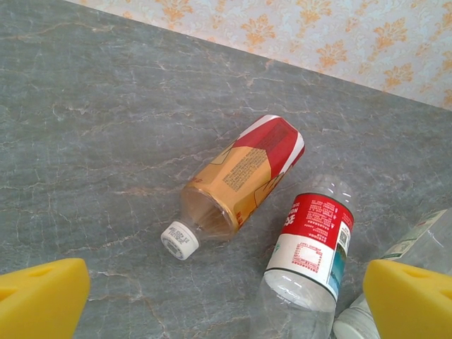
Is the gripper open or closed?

The gripper is open.

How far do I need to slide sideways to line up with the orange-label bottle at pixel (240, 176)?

For the orange-label bottle at pixel (240, 176): 13 mm to the right.

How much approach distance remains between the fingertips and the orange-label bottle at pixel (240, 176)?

155 mm more.

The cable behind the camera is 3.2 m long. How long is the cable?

The cable is 3.2 m long.

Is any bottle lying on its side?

Yes, it is.

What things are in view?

Three plastic bottles, a grey marbled surface, a floral-patterned backdrop and two yellow gripper fingers are in view.

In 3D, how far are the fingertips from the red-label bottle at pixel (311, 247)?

It measures 169 mm.

